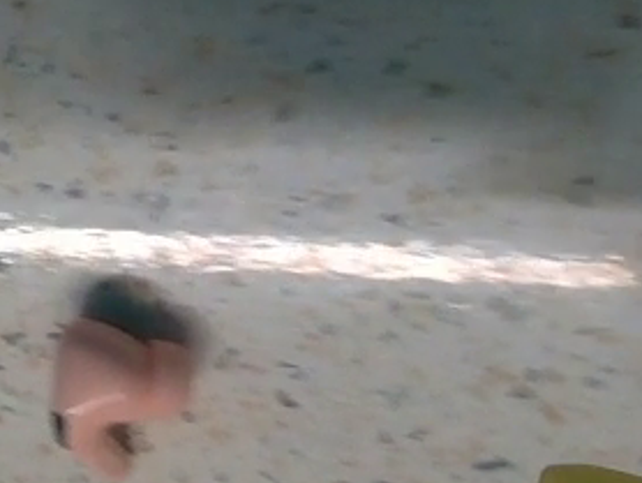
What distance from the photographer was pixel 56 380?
0.135m

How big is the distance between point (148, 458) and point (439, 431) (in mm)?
49

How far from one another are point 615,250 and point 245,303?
5.3cm

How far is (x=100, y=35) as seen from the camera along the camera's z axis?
12.1 cm

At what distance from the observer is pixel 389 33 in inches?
4.65

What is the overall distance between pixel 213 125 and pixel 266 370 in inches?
1.61

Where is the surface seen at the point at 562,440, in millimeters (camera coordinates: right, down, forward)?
(36, 30, 144)

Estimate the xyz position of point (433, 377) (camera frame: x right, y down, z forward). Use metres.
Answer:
(0.017, 0.020, 0.141)

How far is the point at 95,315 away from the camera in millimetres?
142

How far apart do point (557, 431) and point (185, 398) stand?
5.7 centimetres

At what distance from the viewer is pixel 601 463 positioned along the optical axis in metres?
0.145

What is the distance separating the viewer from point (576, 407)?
14.1 cm

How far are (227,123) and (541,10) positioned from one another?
0.044 metres

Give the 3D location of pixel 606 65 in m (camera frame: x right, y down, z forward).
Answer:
(0.036, -0.023, 0.118)

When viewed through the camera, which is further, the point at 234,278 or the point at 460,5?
the point at 234,278

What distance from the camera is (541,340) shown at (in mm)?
136

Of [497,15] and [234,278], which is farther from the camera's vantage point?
[234,278]

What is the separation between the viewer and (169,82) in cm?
12.3

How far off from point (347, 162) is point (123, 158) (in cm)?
3.2

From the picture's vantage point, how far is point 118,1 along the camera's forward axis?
4.68 inches
